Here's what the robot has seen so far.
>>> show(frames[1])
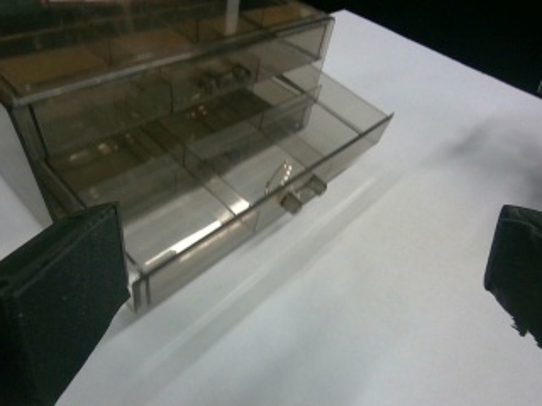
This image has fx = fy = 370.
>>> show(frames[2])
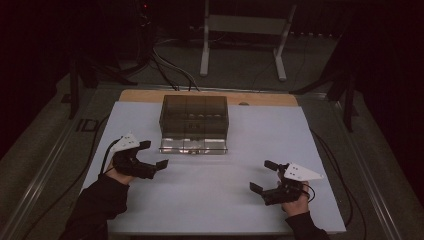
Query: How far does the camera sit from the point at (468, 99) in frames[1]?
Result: 0.469 metres
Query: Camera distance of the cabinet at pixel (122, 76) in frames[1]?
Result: 0.180 metres
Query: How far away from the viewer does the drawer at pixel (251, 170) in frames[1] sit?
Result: 0.306 metres
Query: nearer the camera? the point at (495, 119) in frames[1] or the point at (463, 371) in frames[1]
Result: the point at (463, 371) in frames[1]
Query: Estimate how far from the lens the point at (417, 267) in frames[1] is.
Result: 0.264 metres
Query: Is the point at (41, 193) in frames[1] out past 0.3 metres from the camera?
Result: no
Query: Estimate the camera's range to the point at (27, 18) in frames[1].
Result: 0.235 metres
